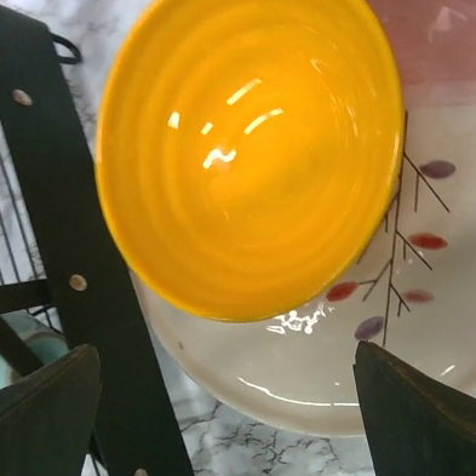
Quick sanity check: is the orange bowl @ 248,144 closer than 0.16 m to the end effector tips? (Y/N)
Y
